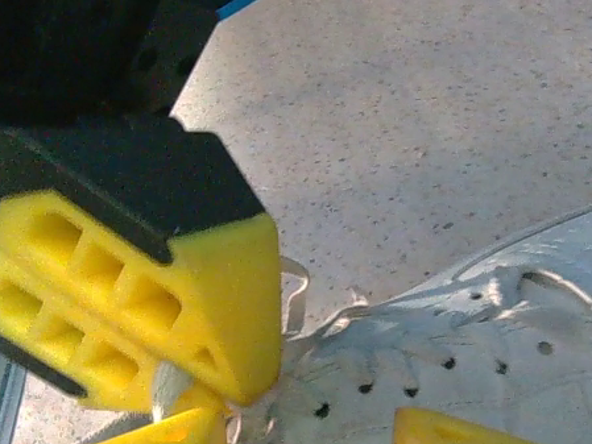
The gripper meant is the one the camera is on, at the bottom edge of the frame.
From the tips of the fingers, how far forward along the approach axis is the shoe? Approximately 1.8 inches.
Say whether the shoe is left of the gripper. Nope.
